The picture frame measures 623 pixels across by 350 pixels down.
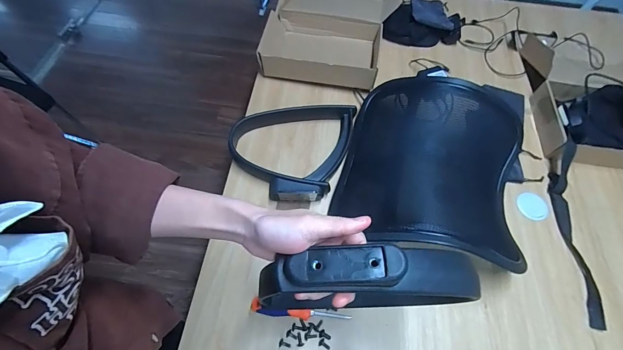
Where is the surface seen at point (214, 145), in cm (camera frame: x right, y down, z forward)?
(-53.1, -15.9, 169.9)

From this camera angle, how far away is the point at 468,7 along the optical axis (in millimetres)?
1031

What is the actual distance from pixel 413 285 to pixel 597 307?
0.570m

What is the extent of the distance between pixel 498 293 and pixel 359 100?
55.5 cm

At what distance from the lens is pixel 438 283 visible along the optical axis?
1.057 ft

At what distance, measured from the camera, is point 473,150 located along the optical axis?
72.3 cm

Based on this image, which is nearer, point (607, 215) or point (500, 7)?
point (607, 215)

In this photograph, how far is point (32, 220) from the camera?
0.780 feet

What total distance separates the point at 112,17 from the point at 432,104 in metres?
2.516

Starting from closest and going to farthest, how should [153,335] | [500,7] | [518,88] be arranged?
1. [153,335]
2. [518,88]
3. [500,7]

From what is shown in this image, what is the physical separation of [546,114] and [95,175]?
99.5 cm

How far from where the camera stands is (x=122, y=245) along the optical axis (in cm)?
34.4

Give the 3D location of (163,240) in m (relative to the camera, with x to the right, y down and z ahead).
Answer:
(-0.679, 0.302, 1.426)

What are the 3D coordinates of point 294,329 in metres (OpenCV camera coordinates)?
(-0.031, 0.283, 0.568)

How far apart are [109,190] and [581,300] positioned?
844 millimetres

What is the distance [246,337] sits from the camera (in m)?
0.566

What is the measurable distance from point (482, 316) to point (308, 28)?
2.913 ft

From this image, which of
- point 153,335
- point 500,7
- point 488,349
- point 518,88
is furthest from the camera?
point 500,7

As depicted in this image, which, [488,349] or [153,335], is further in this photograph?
[488,349]

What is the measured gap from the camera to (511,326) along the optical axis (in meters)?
0.597

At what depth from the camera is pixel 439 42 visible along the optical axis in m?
0.980

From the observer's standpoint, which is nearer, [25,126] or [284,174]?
[25,126]

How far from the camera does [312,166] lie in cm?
72.1
